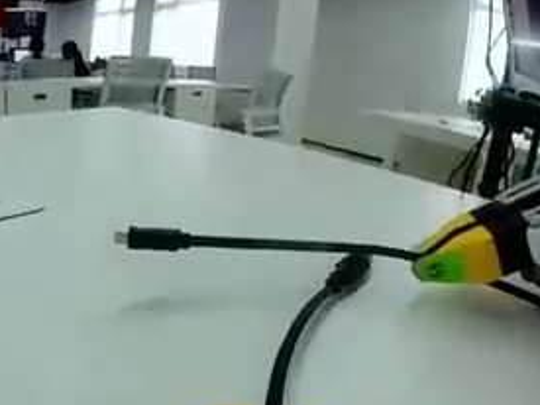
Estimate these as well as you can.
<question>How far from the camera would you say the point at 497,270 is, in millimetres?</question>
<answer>The point at 497,270 sits about 192mm away.</answer>
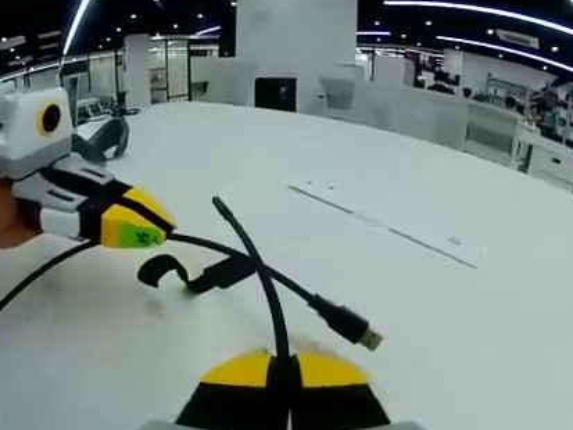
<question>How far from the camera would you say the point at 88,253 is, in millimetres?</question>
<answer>The point at 88,253 sits about 263mm away.</answer>
